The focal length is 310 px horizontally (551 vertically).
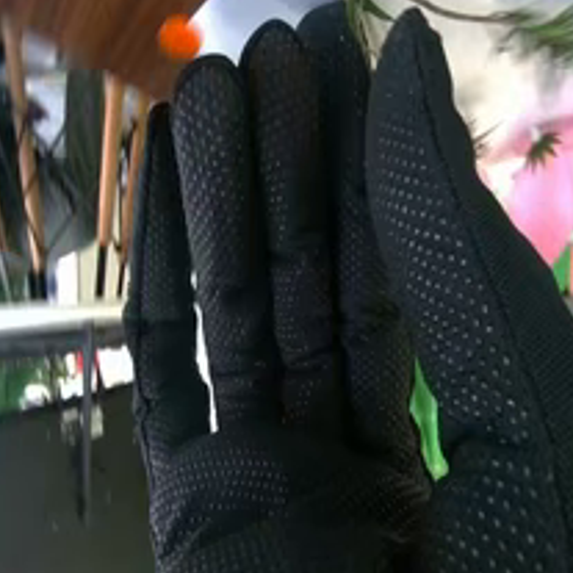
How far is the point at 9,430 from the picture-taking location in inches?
20.82

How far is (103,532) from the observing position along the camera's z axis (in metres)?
0.616

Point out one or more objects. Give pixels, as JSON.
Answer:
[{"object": "green strip", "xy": [424, 422]}]

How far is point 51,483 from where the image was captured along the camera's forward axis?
1.853 ft

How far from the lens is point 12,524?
20.63 inches
